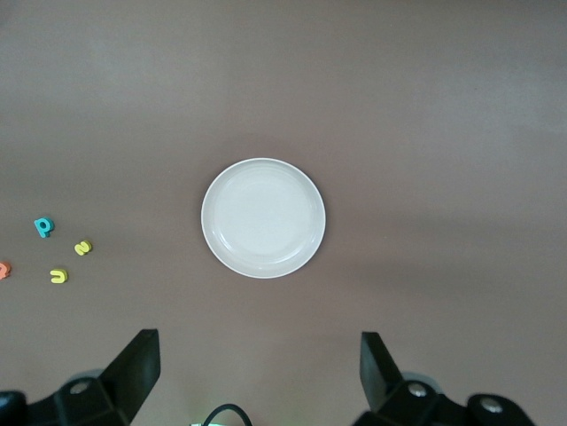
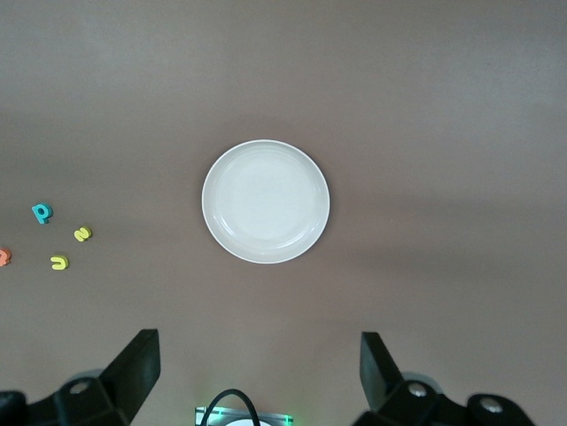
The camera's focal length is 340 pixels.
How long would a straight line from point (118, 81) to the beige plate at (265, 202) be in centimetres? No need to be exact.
29 centimetres
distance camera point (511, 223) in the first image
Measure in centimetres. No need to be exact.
56 centimetres
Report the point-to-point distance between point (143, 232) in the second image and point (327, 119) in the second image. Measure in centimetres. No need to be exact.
35 centimetres
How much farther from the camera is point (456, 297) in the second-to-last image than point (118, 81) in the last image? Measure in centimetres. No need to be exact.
9 centimetres
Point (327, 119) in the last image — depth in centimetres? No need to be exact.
52 centimetres
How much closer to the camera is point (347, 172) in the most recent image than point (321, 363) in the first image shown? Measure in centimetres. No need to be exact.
10 centimetres
